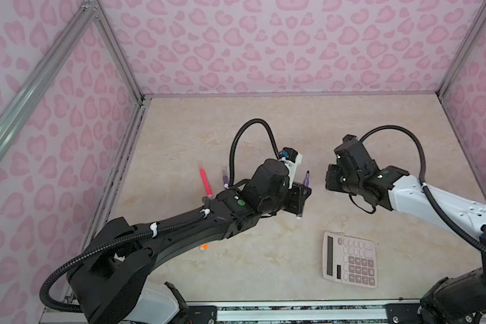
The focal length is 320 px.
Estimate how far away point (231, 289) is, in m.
0.802
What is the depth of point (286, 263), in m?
0.840
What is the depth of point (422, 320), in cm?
72.9
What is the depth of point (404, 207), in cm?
59.7
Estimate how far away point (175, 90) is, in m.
1.249
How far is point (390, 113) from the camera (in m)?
1.182
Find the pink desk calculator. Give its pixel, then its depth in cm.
(348, 259), 82.3 cm
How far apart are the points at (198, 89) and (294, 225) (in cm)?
65.4
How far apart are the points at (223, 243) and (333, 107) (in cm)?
62.2
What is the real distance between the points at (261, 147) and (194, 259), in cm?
39.9
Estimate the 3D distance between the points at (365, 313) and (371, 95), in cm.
75.7
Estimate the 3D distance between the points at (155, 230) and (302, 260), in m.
0.502
